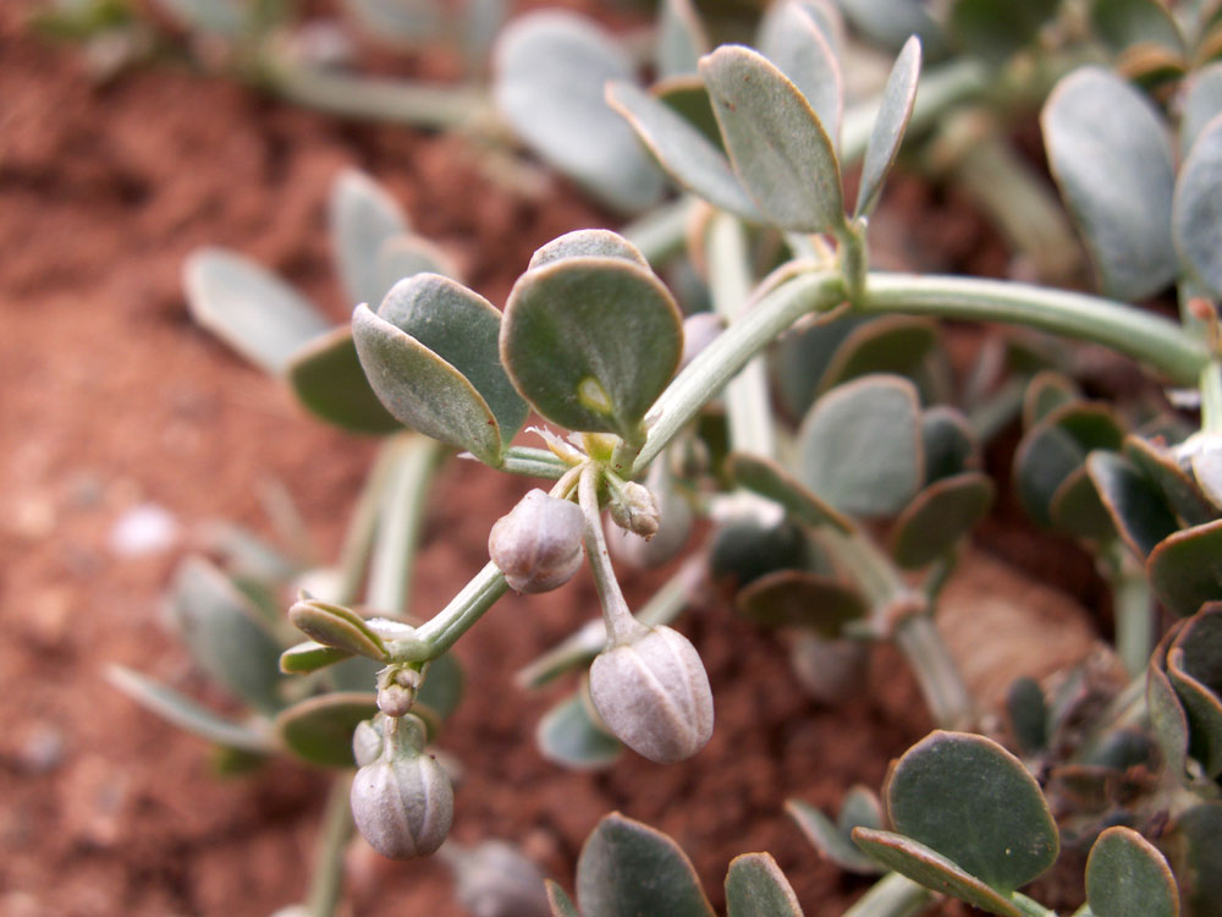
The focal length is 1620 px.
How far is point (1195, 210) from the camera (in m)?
0.11
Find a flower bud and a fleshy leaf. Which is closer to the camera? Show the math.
Flower bud: pixel (654, 695), depth: about 8.5 cm
Fleshy leaf: pixel (1115, 177), depth: about 11.2 cm
Comparison: 8.5 < 11.2
Closer: flower bud
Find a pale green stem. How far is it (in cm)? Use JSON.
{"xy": [1044, 317], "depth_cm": 10.6}
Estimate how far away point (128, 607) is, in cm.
15.7
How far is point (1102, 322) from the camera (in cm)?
10.7
